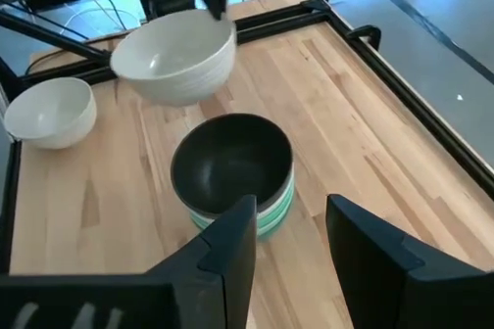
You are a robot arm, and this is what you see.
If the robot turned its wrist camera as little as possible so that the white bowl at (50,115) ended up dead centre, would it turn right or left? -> left
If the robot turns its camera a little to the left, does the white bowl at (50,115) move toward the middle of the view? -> yes
